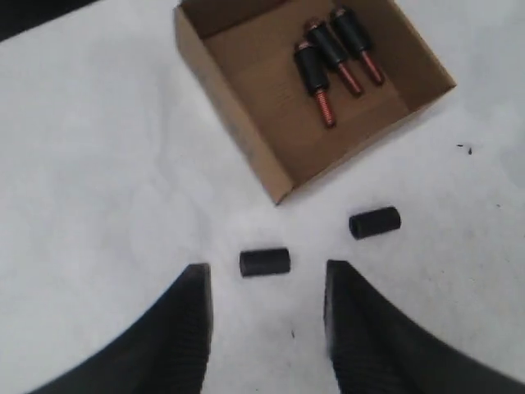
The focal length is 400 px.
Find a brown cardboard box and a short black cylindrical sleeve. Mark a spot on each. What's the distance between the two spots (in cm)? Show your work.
Brown cardboard box: pixel (234, 102), depth ≈ 24.3 cm
Short black cylindrical sleeve: pixel (264, 263), depth ≈ 26.3 cm
Gap across the image ≈ 10.2 cm
Depth gap = 26.3 - 24.3 = 2.0 cm
Distance = sqrt(gap across the image^2 + depth gap^2) = sqrt(10.2^2 + 2.0^2) = 10.4 cm
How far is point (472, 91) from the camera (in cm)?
33.1
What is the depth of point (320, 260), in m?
0.282
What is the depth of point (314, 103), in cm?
30.6
